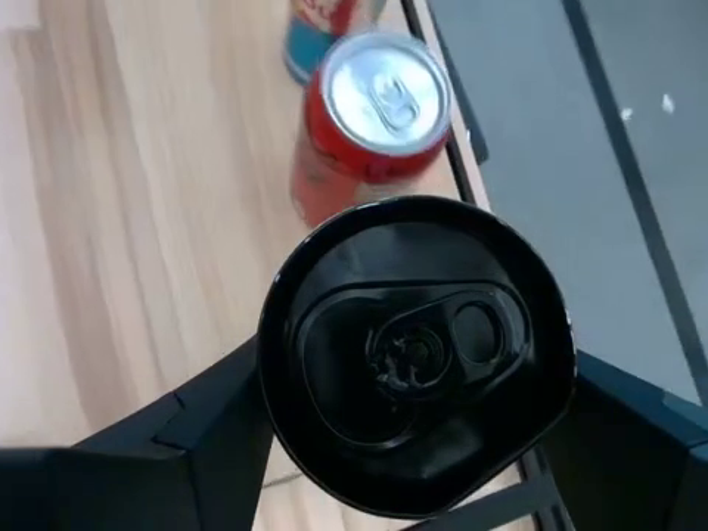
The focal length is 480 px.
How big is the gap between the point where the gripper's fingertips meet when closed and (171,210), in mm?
225

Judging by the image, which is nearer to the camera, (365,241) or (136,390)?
(365,241)

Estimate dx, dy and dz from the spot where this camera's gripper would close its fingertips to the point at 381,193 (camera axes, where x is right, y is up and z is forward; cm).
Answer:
(0.0, 5.1, 10.6)

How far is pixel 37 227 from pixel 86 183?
0.137ft

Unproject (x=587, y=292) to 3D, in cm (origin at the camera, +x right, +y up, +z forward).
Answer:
(66.6, -7.8, 134.7)

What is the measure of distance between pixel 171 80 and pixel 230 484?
0.959 feet

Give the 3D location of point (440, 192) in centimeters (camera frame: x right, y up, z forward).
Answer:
(5.9, 5.0, 32.6)

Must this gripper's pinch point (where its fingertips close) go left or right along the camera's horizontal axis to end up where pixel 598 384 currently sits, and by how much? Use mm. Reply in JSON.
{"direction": "right", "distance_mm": 28}

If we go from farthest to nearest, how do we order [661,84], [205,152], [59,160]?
[661,84]
[59,160]
[205,152]

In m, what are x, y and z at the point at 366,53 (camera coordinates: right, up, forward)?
(0.005, 0.087, 0.196)

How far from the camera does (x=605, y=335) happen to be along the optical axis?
4.384 ft

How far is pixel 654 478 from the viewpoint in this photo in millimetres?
64

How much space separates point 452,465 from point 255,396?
0.035 meters

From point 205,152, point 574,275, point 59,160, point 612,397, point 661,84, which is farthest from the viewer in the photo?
point 661,84

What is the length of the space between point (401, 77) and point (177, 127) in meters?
0.165

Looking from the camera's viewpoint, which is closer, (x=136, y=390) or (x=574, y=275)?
(x=136, y=390)

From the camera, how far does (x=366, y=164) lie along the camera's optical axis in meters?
0.195

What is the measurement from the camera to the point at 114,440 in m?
0.061

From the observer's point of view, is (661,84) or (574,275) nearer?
(574,275)

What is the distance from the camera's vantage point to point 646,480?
0.214 ft

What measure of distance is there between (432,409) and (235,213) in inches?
9.48

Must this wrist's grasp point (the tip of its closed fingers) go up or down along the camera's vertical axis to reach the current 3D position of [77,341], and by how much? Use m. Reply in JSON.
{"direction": "down", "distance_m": 0.030}

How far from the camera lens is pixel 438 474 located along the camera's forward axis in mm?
80

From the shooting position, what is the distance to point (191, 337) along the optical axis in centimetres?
28.0

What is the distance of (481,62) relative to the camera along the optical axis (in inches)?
55.12

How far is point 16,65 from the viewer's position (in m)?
0.330

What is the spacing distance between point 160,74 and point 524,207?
1208 mm
